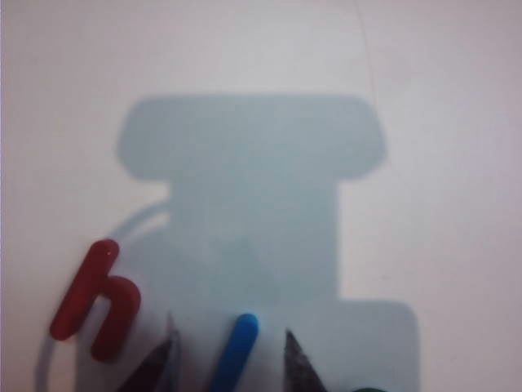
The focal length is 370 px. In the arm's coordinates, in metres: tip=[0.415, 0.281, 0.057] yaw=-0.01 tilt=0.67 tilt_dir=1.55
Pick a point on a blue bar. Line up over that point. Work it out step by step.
Blue bar: pixel (235, 352)
Spot straight below the gripper: (235, 327)
Gap right in the picture: about 0.000 m
Gap up in the picture: about -0.007 m
Picture right, in the arm's axes = (cos(yaw), sin(yaw)) = (cos(-0.01), sin(-0.01)) = (1.000, -0.010)
Picture up, in the arm's axes = (-sin(yaw), cos(yaw)) = (0.010, 1.000)
Move = gap right * picture right + gap up * picture up = 0.000 * (1.000, -0.010) + (-0.007) * (0.010, 1.000) = (0.000, -0.007) m
Goal = tip + move = (0.415, 0.281) + (0.000, -0.007) = (0.415, 0.274) m
Length of the move = sqrt(0.000^2 + (-0.007)^2) = 0.007 m
Lined up to begin with (within 0.02 m)? 0.007 < 0.02, so yes
